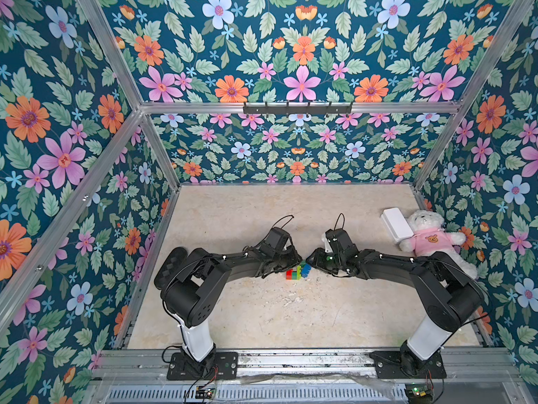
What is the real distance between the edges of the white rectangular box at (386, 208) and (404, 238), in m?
0.139
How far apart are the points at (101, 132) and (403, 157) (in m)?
1.163
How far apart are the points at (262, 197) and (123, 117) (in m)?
0.605
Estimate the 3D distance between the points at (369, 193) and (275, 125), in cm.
54.5
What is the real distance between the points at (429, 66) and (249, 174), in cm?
80.6
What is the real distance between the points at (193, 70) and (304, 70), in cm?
37.3
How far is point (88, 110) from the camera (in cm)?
73.3
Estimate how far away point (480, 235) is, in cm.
90.2
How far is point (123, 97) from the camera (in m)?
0.888
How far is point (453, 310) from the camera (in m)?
0.468
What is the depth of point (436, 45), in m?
0.800
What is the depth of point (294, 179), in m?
1.245
